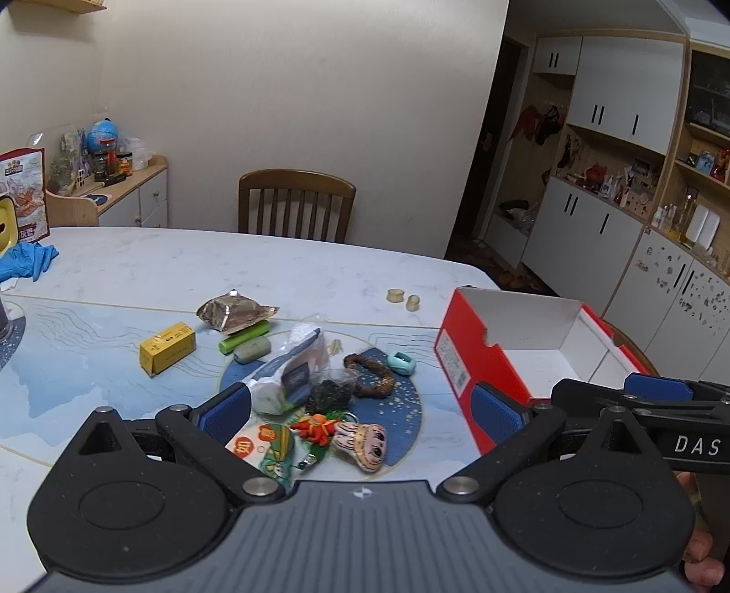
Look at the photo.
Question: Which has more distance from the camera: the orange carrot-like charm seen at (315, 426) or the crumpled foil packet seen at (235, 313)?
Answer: the crumpled foil packet

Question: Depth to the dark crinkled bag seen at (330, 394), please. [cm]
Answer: approximately 36.0 centimeters

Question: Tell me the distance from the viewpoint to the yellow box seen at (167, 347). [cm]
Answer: approximately 36.1 centimeters

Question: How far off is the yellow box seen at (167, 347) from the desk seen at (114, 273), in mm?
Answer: approximately 292 millimeters

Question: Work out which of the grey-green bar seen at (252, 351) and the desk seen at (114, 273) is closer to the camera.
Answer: the grey-green bar

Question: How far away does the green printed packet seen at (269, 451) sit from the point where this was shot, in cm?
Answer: approximately 27.4 centimeters

